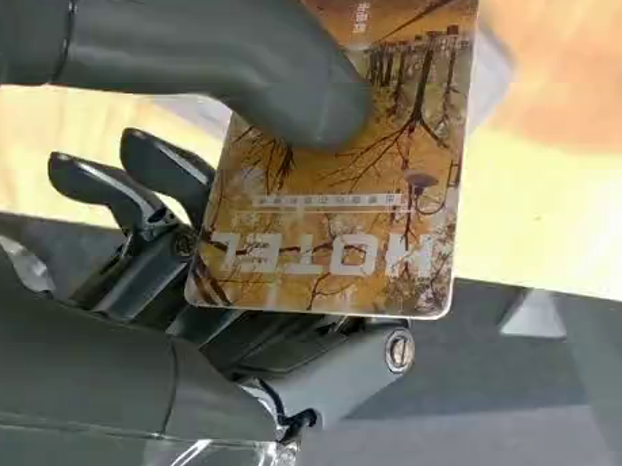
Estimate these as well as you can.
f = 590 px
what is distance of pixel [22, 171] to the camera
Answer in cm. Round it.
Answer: Roughly 22 cm
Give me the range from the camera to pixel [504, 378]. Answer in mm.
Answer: Roughly 1850 mm
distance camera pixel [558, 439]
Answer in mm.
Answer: Roughly 2238 mm
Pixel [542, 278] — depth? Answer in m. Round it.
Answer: Roughly 0.34 m
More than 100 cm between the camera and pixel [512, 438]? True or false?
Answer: True
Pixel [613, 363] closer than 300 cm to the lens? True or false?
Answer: True
